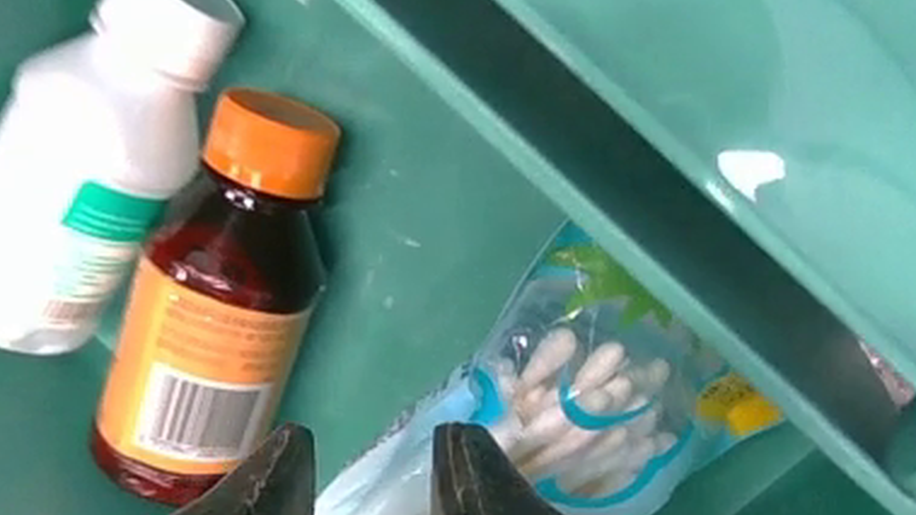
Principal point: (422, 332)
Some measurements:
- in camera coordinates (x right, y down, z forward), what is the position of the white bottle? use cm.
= -7.8, -3.8, 21.5
